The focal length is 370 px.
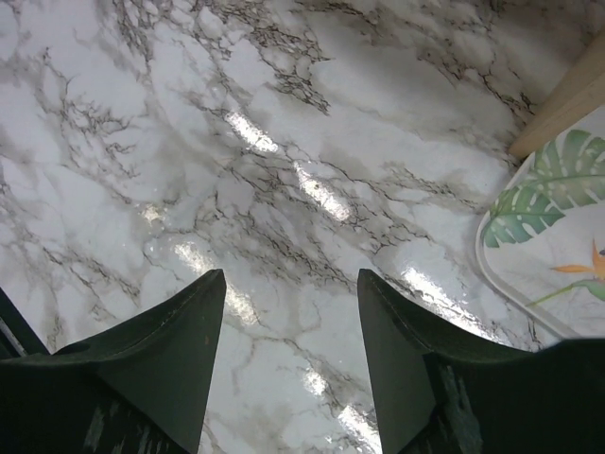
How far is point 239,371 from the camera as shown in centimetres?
35.0

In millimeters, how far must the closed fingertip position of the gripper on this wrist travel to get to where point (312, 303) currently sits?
203

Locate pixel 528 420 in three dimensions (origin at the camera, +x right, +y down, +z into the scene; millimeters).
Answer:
(26, 22, 42)

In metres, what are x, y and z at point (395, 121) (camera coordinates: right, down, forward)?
(0.085, -0.101, 0.349)

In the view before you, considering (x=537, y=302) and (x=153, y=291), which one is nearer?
(x=537, y=302)

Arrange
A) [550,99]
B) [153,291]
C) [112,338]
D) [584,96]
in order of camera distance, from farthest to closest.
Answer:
[153,291] → [550,99] → [584,96] → [112,338]

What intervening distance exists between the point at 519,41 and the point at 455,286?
0.232 meters

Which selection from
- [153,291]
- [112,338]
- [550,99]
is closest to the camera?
[112,338]

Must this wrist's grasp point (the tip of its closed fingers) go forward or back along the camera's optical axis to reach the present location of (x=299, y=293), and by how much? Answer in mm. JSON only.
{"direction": "forward", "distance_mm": 199}

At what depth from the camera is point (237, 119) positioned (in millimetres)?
376

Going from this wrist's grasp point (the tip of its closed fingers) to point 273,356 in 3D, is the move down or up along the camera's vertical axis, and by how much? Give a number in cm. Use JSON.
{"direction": "down", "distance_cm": 9.9}

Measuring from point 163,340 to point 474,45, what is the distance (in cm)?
37.7

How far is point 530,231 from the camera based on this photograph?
31.5 centimetres

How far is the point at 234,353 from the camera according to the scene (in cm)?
35.3

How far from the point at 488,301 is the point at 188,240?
285 mm

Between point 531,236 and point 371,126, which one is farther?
point 371,126

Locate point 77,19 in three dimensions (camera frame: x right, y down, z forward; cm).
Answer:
(-26.2, -24.1, 42.1)

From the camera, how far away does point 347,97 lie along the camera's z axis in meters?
0.359

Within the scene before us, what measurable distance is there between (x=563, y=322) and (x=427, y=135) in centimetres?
19.6

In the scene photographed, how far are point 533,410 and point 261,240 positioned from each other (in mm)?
325

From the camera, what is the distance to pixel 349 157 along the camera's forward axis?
35.3 centimetres

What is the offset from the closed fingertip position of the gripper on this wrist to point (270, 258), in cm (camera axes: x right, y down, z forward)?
(-2.7, 0.9, 20.7)

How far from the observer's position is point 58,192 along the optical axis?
403 mm

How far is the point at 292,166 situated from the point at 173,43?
0.195m

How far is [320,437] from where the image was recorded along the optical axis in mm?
332

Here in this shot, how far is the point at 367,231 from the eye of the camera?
0.343m
